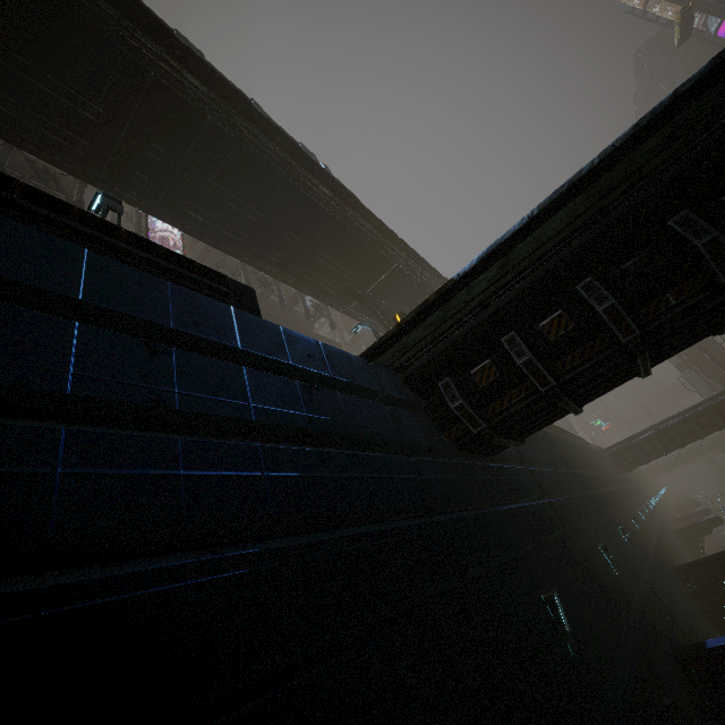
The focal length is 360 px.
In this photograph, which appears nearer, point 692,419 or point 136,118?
point 136,118

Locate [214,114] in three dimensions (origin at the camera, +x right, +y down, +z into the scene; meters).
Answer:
(-5.02, -8.40, 12.30)

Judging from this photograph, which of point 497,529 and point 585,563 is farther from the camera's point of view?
point 585,563

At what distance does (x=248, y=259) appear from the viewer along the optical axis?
60.1 feet

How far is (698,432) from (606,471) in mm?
9622

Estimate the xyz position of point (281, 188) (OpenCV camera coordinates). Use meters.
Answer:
(-3.37, -7.23, 15.06)

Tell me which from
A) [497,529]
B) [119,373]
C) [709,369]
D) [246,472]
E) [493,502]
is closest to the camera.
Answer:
[119,373]

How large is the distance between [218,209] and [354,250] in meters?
6.83

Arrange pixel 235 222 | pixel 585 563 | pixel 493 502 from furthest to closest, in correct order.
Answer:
pixel 235 222 > pixel 585 563 > pixel 493 502

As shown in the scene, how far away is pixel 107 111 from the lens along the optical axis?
11.3 metres

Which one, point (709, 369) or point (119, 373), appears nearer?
point (119, 373)

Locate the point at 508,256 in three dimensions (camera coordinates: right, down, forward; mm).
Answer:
(2353, -1712, 5859)

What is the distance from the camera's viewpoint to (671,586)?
15281 mm

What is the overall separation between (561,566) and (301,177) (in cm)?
1578

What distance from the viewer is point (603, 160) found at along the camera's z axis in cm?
494

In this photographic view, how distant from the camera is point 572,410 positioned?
6.89 m

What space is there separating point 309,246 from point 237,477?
1621 centimetres

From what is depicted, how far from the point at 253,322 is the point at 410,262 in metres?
18.2

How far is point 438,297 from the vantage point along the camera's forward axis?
6113mm

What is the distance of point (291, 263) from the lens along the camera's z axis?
717 inches

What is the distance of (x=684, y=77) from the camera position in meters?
76.0

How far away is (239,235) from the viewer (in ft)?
52.7

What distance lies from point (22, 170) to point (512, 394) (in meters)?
26.2
